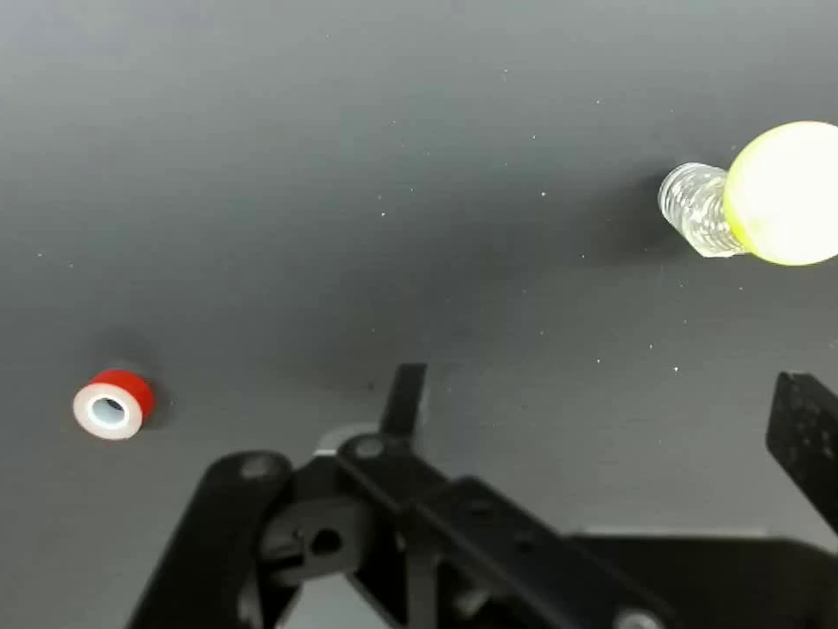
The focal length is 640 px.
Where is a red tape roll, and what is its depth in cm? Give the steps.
Location: (113, 404)
Edges: (88, 431), (141, 378)
Size in pixels = √((141 − 88)² + (431 − 378)²) = 75 px
True size ≈ 5.8 cm
Distance = focal length × true size ÷ size in pixels = 640 × 5.8 ÷ 75 = 49.5 cm
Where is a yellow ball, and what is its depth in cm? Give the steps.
Location: (803, 173)
Edges: (801, 121), (801, 264)
Size in pixels = 264 − 121 = 143 px
True size ≈ 7.3 cm
Distance = focal length × true size ÷ size in pixels = 640 × 7.3 ÷ 143 = 32.7 cm
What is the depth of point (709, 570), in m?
0.089
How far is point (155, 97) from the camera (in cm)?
43.8
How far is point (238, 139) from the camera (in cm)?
45.2
